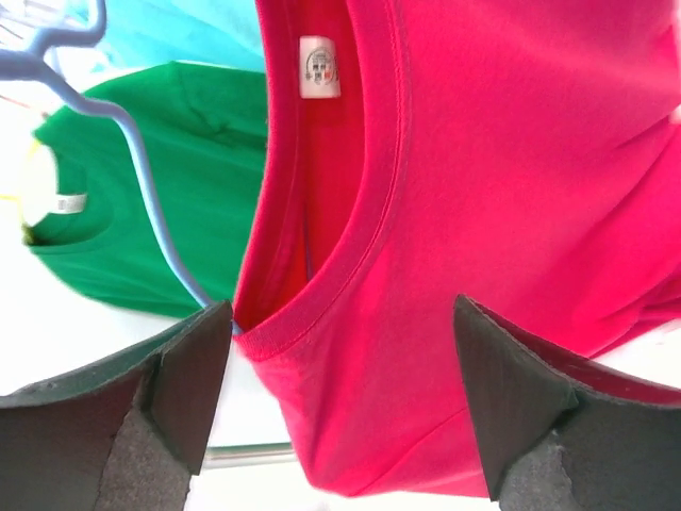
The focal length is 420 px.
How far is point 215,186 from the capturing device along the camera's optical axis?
0.45 metres

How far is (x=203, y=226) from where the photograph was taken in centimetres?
49.4

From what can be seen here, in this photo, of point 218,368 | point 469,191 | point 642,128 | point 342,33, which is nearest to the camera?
point 218,368

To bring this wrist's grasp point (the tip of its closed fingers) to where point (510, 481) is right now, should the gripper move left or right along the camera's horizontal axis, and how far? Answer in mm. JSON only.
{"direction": "right", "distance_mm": 41}

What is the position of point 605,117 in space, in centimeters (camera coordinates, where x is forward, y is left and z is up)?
(25.4, -16.0, 8.6)

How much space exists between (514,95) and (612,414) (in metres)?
0.19

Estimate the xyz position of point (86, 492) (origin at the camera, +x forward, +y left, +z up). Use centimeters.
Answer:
(6.8, 4.3, -3.9)

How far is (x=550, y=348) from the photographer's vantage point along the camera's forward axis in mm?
97

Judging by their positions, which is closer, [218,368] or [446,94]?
[218,368]

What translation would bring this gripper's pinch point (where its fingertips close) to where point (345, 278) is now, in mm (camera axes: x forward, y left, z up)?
(29, -1, 10)

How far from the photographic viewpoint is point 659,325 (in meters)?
0.32

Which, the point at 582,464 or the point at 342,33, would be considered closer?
the point at 582,464

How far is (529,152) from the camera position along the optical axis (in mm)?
230

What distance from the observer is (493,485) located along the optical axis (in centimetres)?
11.0

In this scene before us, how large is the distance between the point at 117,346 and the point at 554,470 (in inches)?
26.89

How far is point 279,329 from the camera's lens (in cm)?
17.1

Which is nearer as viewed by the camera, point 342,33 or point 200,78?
point 342,33

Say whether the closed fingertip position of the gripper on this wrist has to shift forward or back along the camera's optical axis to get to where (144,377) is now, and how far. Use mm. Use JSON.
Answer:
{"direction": "back", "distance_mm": 65}

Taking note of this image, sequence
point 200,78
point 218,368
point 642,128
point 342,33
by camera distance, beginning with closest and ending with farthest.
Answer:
1. point 218,368
2. point 342,33
3. point 642,128
4. point 200,78

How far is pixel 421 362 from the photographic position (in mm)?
224

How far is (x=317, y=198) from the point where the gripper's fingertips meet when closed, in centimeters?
5.7

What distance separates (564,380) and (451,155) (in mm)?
148

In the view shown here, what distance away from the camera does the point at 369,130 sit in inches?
6.60

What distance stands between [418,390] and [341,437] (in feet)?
0.16

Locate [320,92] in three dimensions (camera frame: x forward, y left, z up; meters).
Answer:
(0.169, 0.011, 0.067)

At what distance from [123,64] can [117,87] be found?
0.792 feet

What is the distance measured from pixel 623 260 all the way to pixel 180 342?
0.33 metres
